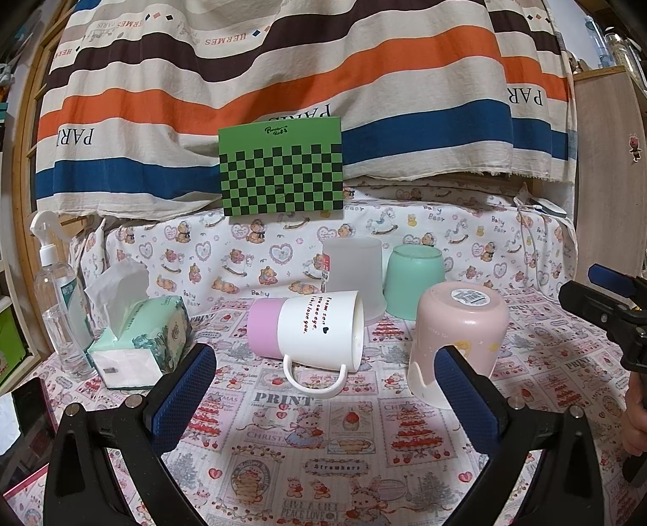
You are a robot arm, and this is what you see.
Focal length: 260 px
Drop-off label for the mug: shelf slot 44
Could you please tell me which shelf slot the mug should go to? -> Shelf slot 44
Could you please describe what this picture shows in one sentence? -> A black two-jawed gripper reaches toward several cups and other household items on a surface covered with a patterned cloth, with a striped fabric hanging behind them.
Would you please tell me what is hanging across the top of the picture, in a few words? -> A striped cloth
Compared with the tissue box at column 135, row 348, is pixel column 230, row 434 farther from the camera? -> No.
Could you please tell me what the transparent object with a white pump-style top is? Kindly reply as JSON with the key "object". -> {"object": "bottle"}
If I'm looking through this camera, how far away is the mint green cup at column 413, row 284, in cm? A rough figure will do. -> 33cm.
In this picture, how far from the camera is the spot at column 353, row 272, in cm? A rough figure will do. -> 34cm.
